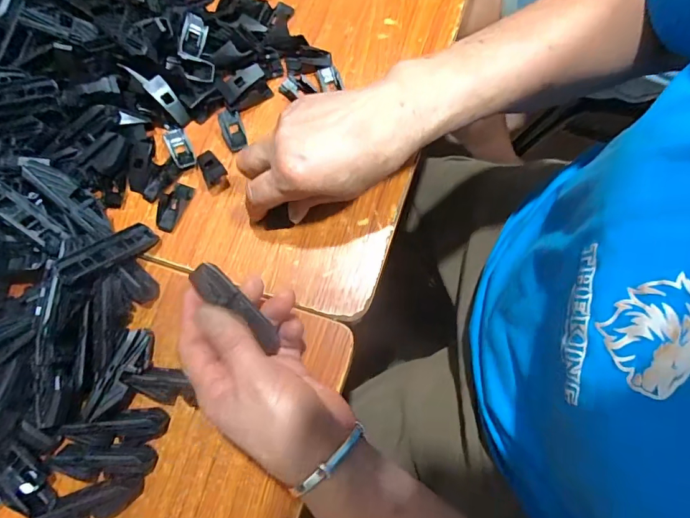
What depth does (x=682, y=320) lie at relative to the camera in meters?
0.185

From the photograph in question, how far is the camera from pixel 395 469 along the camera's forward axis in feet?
0.854

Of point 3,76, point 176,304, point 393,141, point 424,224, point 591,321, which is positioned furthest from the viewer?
point 424,224

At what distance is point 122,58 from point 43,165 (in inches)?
4.43

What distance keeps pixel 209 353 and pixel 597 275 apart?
9.43 inches

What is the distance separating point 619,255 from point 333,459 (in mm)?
192

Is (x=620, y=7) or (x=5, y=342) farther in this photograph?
(x=5, y=342)

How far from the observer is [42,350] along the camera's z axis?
0.311 m

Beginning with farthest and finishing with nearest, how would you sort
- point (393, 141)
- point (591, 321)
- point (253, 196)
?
point (253, 196)
point (393, 141)
point (591, 321)

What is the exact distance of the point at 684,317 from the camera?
7.24 inches

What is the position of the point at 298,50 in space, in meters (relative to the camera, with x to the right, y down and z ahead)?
(-0.041, -0.186, 0.379)

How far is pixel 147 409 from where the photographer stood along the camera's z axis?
0.320 m

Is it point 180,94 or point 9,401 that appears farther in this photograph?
point 180,94

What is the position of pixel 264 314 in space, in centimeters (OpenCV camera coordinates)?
(-5.8, 4.0, 30.0)

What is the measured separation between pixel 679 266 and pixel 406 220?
34.4 centimetres

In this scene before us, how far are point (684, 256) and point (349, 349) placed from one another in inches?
8.54

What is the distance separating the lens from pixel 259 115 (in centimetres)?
37.8

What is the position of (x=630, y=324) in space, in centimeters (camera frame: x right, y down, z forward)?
(14.7, 3.3, 20.7)

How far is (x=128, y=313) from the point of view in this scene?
339 mm

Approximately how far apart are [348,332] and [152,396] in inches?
6.20

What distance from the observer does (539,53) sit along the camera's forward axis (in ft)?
0.908

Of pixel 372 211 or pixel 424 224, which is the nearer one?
pixel 372 211

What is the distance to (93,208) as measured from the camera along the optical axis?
0.340m
